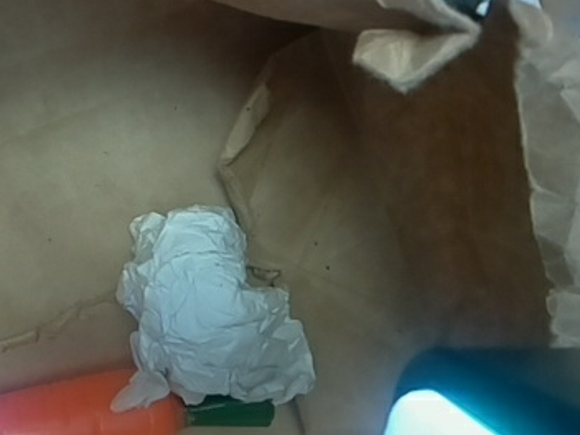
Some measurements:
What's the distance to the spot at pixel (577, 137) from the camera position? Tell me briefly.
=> 81 mm or so.
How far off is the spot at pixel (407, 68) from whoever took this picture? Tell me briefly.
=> It's 73 mm away.
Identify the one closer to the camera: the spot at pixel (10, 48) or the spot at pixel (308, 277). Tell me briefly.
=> The spot at pixel (10, 48) sits closer.
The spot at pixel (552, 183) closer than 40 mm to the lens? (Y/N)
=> N
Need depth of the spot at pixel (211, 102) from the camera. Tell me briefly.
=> Looks like 178 mm.
